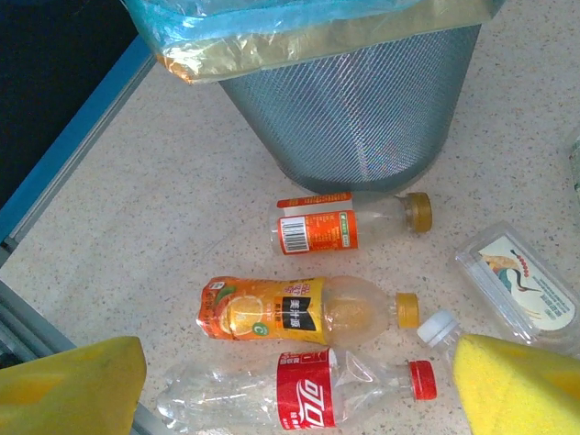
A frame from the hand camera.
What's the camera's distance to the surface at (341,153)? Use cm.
30.7 centimetres
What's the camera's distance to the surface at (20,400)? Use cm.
7.0 centimetres
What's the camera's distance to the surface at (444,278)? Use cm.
34.8 centimetres
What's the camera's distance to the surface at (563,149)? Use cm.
36.6 centimetres
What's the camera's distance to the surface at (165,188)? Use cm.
49.0 centimetres
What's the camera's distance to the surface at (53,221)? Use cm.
52.4 centimetres
